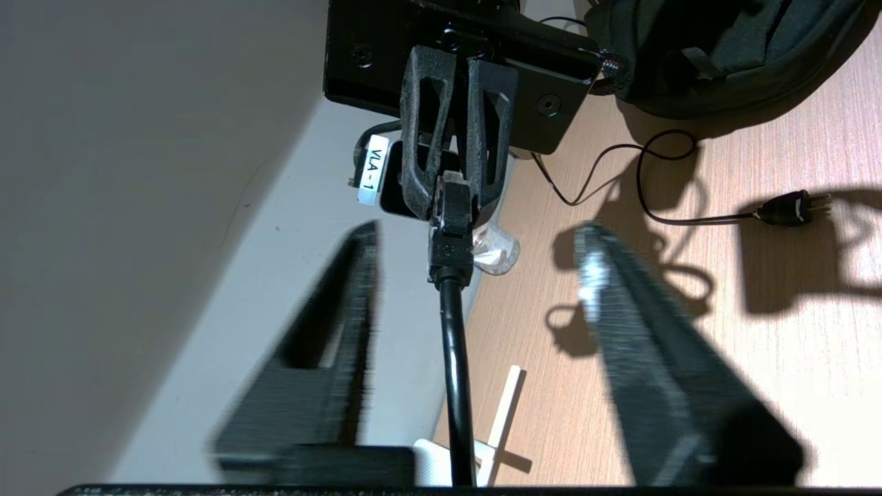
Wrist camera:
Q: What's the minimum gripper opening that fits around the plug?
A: 3.0 cm
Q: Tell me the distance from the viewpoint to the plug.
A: 38.5 cm
